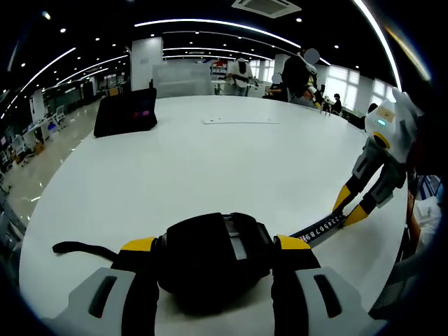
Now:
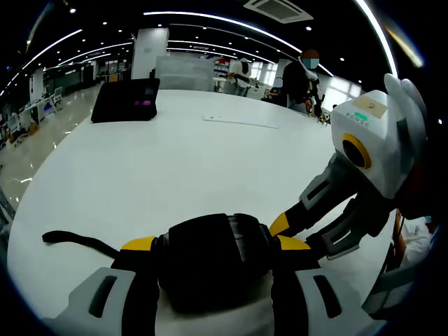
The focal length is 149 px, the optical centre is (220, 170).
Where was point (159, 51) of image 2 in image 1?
[156, 60]
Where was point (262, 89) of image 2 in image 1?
[263, 87]
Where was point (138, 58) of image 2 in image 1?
[135, 70]
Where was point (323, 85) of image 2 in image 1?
[322, 75]
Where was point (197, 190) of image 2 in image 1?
[200, 193]
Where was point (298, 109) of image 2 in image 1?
[300, 103]
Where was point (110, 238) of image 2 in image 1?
[116, 246]
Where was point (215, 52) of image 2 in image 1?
[212, 55]
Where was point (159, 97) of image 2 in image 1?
[157, 106]
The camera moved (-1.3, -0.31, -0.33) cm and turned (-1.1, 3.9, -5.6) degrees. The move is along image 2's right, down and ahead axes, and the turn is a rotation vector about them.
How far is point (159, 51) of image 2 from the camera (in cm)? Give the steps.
Same point in image 1: (156, 60)
Lens distortion: too large to triangulate
Estimated depth ≈ 312.0 cm
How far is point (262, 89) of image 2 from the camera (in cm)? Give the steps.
Same point in image 1: (263, 87)
Lens distortion: too large to triangulate
Estimated depth ≈ 304.9 cm
